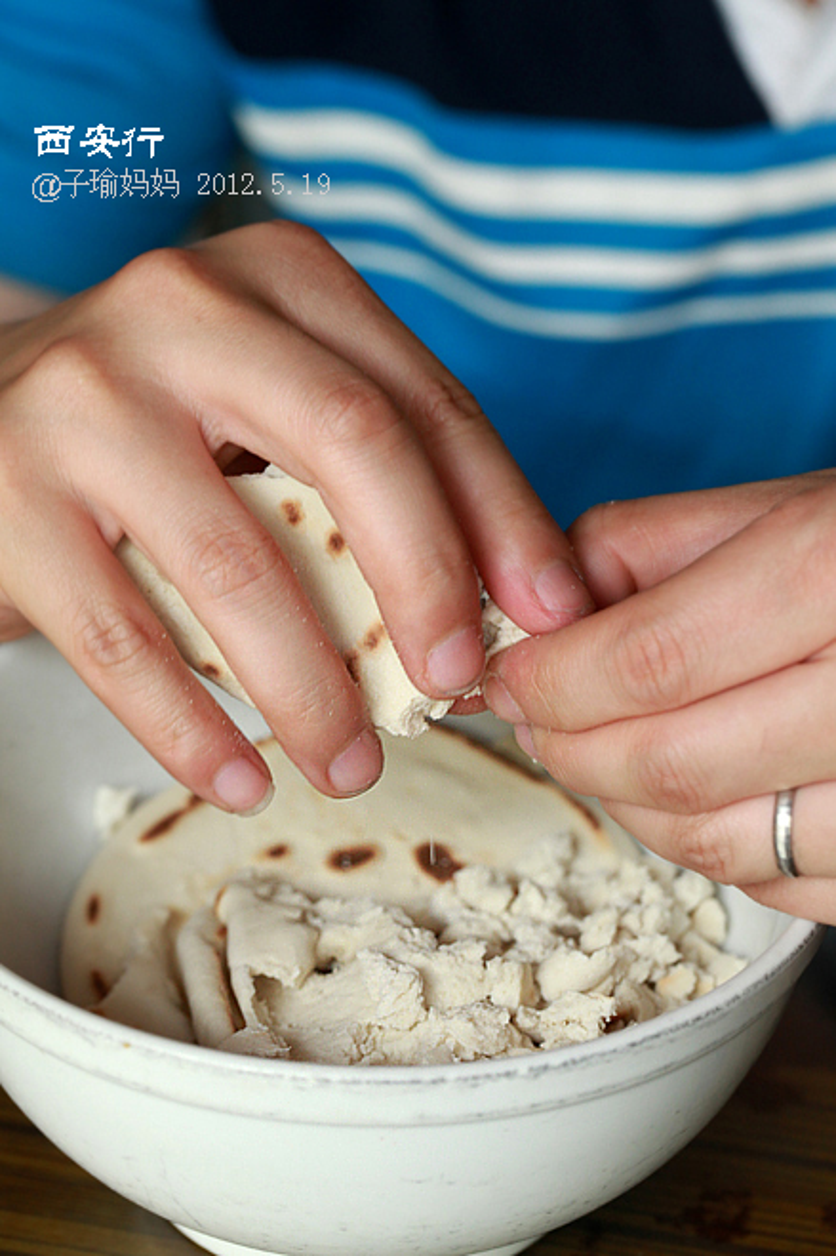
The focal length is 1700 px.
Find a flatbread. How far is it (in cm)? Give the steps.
Pixel: (307, 852)
Edge pixels: (67, 925), (558, 788)
Apparent size = √((558 − 67)² + (925 − 788)²) = 510 px
Actual size ≈ 12.0 cm
Distance from the camera = focal length × actual size ÷ apparent size = 1700 × 12.0 ÷ 510 = 40.0 cm
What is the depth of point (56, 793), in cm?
41.9
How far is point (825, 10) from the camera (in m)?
0.509
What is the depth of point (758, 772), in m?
0.315
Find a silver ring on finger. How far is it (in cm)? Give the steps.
Pixel: (783, 831)
Edge pixels: (783, 790), (785, 875)
Apparent size = √((785 − 783)² + (875 − 790)²) = 85 px
Actual size ≈ 1.6 cm
Distance from the camera = focal length × actual size ÷ apparent size = 1700 × 1.6 ÷ 85 = 32.0 cm
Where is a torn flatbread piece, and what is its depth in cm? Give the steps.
Pixel: (326, 597)
Edge pixels: (128, 540), (490, 654)
Apparent size = √((490 − 128)² + (654 − 540)²) = 380 px
Actual size ≈ 8.0 cm
Distance from the camera = focal length × actual size ÷ apparent size = 1700 × 8.0 ÷ 380 = 35.8 cm
